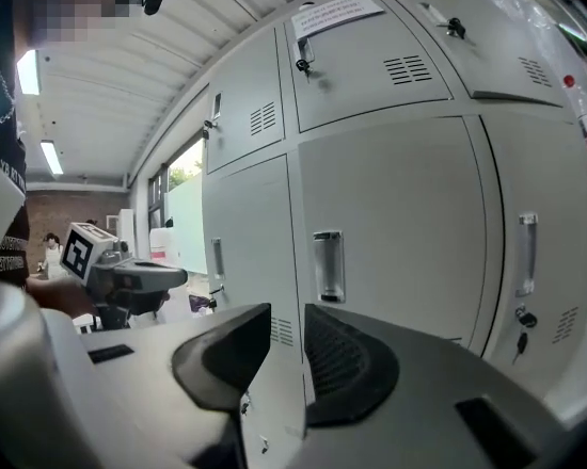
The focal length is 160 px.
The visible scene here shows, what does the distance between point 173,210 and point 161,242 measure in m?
1.23

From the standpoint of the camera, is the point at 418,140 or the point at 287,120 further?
the point at 287,120

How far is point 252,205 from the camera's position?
32.1 centimetres

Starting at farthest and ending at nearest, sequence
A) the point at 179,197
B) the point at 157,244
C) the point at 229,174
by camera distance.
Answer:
the point at 179,197 > the point at 157,244 > the point at 229,174

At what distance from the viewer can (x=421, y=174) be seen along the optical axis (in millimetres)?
174

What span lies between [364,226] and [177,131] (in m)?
2.47

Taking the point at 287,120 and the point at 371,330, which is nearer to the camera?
the point at 371,330

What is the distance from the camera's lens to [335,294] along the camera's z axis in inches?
9.47

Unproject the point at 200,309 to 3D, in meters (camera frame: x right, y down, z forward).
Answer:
(-0.996, 0.823, 1.503)

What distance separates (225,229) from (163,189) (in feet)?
9.87

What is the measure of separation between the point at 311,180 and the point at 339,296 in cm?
19.0

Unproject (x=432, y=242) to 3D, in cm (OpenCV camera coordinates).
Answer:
(18.2, 1.2, 17.4)

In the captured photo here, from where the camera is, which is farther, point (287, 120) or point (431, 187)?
point (287, 120)

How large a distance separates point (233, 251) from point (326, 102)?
0.36 meters

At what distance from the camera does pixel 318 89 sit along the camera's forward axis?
0.23 meters

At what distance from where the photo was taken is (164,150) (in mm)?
1909

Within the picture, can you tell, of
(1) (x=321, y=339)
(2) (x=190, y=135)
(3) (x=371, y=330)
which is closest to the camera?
(3) (x=371, y=330)

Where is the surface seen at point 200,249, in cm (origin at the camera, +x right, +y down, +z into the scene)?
(-113.8, 19.9, 179.1)

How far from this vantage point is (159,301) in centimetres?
20.7

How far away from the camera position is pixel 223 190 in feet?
1.20

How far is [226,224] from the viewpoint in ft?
1.19

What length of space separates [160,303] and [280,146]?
1.154 feet

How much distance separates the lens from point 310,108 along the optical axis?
24.3 centimetres
